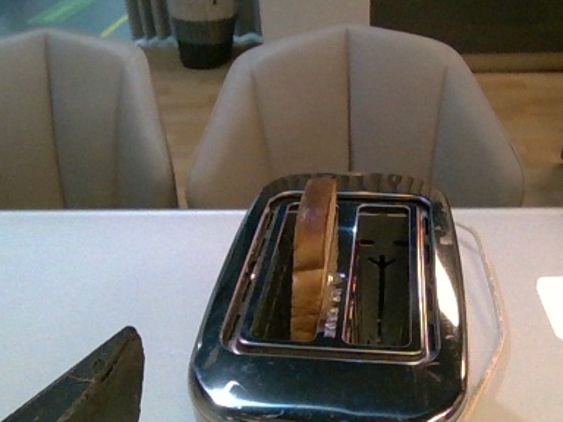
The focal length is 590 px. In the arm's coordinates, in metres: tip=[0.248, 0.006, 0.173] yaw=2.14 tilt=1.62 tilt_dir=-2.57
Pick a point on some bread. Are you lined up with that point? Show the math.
Bread: at (315, 249)
Where the gripper would land if lowered vertically: below the image
Offset right in the image ≈ -0.024 m
Offset up in the image ≈ 0.223 m
Image right, in the arm's axes = (cos(yaw), sin(yaw)) = (cos(2.14), sin(2.14)) = (-0.539, 0.842)
Image up, in the arm's axes = (-sin(yaw), cos(yaw)) = (-0.842, -0.539)
Move = offset right × image right + offset up × image up = -0.024 × (-0.539, 0.842) + 0.223 × (-0.842, -0.539) = (-0.175, -0.140) m
New position = tip + move = (0.248, 0.006) + (-0.175, -0.140) = (0.073, -0.134) m
Length of the move = √((-0.175)² + (-0.140)²) = 0.224 m
Lined up (within 0.02 m)? 0.224 ≥ 0.02, so no
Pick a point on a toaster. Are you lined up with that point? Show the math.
Toaster: at (335, 375)
Where the gripper would land if lowered vertically: below the image
Offset right in the image ≈ -0.013 m
Offset up in the image ≈ 0.151 m
Image right, in the arm's axes = (cos(yaw), sin(yaw)) = (cos(2.14), sin(2.14)) = (-0.539, 0.842)
Image up, in the arm's axes = (-sin(yaw), cos(yaw)) = (-0.842, -0.539)
Move = offset right × image right + offset up × image up = -0.013 × (-0.539, 0.842) + 0.151 × (-0.842, -0.539) = (-0.120, -0.092) m
New position = tip + move = (0.248, 0.006) + (-0.120, -0.092) = (0.128, -0.086) m
Length of the move = √((-0.120)² + (-0.092)²) = 0.151 m
Lined up (within 0.02 m)? 0.151 ≥ 0.02, so no
